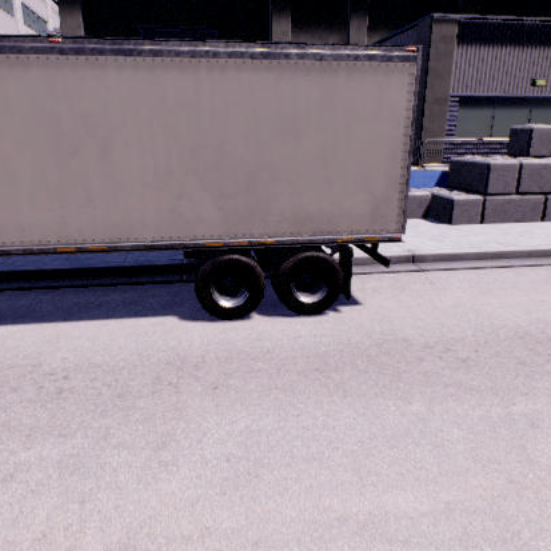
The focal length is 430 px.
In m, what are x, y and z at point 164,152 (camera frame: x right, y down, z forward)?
(-1.55, -1.72, 5.74)

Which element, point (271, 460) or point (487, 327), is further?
point (487, 327)

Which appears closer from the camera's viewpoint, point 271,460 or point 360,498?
point 360,498

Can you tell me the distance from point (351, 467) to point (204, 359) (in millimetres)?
2399

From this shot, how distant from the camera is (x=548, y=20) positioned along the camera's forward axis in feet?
49.0

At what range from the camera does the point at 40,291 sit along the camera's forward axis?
7812mm

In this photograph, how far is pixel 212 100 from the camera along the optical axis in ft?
18.5

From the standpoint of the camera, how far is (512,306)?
7.64 metres

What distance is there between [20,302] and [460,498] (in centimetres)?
712

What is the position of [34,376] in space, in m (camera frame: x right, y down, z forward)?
(-2.96, 1.22, 5.13)

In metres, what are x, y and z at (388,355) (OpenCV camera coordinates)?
(1.49, 1.04, 5.89)

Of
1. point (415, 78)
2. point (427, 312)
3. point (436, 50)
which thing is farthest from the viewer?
point (436, 50)

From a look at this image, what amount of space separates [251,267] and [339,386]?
2.25 metres

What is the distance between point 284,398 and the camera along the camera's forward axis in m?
4.91

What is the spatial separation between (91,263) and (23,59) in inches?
171

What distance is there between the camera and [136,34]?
64.5ft

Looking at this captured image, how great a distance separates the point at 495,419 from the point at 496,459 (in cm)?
63

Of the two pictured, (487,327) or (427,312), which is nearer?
(487,327)

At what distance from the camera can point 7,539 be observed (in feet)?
10.3

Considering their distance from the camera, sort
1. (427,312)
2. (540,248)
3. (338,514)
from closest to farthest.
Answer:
(338,514), (427,312), (540,248)

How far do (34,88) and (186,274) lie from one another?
444cm

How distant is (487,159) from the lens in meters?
12.8

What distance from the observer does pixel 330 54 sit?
5.74 m
